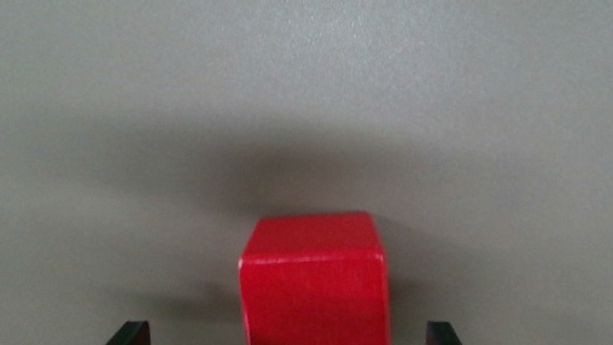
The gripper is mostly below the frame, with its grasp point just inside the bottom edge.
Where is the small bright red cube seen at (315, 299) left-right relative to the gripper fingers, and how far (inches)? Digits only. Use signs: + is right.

0.4

